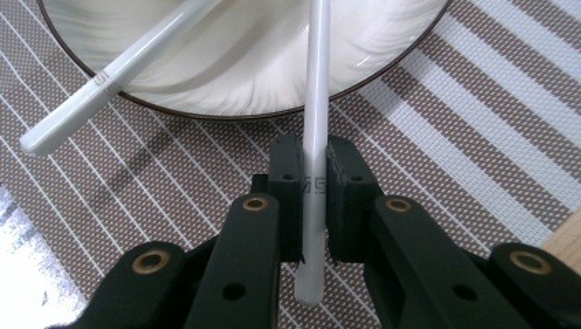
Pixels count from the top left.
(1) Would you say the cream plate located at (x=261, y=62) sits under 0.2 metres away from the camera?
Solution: yep
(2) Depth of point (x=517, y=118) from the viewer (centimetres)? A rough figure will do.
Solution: 12
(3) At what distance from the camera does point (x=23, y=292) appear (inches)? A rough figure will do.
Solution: 5
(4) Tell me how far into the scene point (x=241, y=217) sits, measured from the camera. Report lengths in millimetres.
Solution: 71
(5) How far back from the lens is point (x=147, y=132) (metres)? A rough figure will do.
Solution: 0.14
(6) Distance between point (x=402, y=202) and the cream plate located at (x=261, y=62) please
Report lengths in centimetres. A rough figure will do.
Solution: 9
